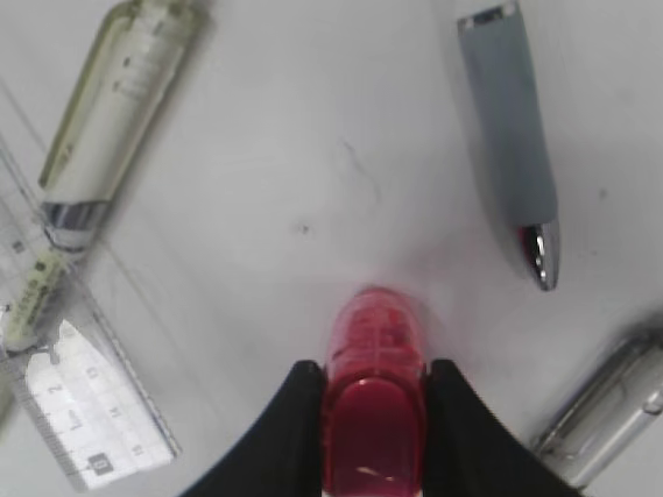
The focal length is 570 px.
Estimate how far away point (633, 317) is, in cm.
12.9
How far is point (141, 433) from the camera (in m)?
0.129
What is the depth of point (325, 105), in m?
0.116
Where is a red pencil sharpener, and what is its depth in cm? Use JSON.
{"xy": [373, 402], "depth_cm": 10.0}
